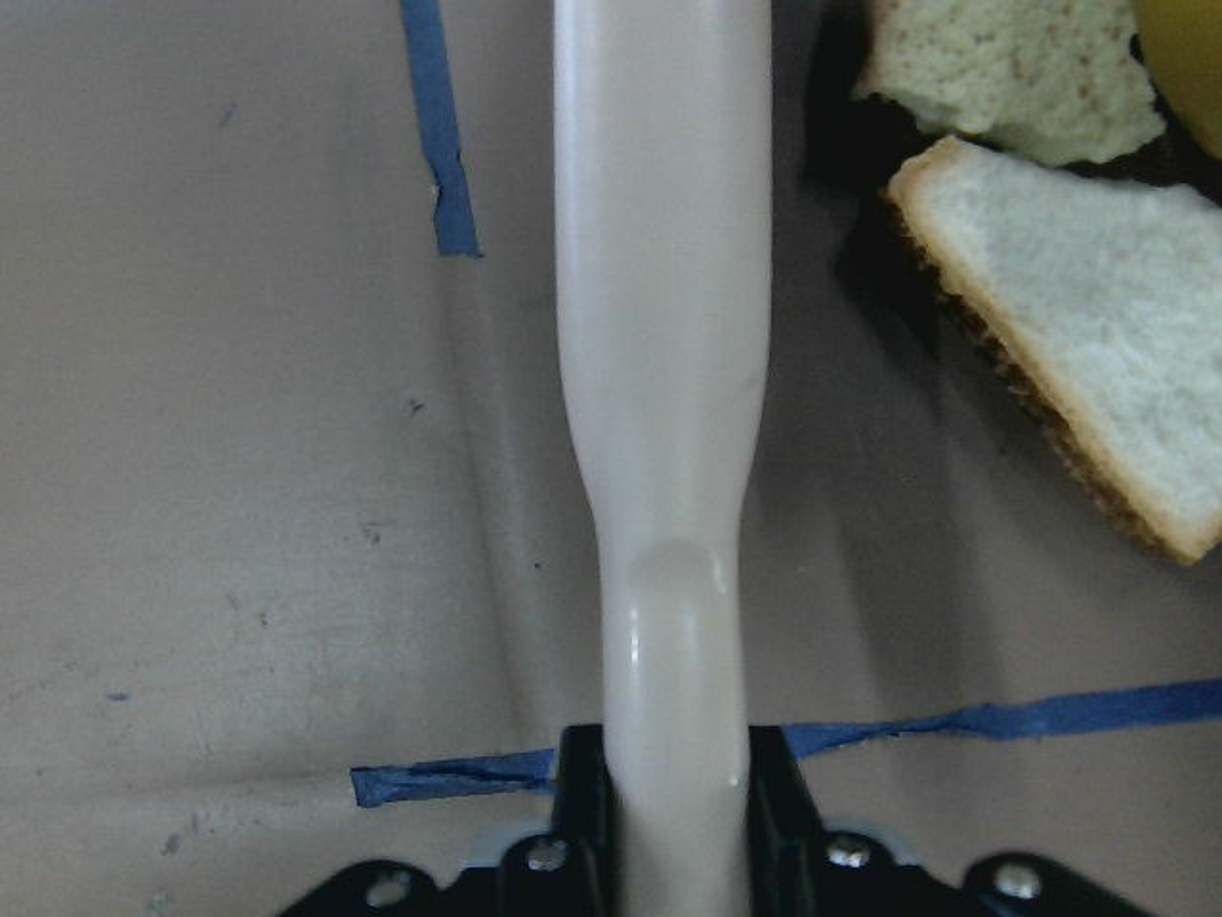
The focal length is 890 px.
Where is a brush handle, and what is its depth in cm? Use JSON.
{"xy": [667, 383], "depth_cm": 13.9}
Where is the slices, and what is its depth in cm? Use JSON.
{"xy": [1089, 365], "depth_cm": 19.3}
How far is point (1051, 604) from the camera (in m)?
0.21
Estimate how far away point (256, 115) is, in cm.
23.3
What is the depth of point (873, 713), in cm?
22.2
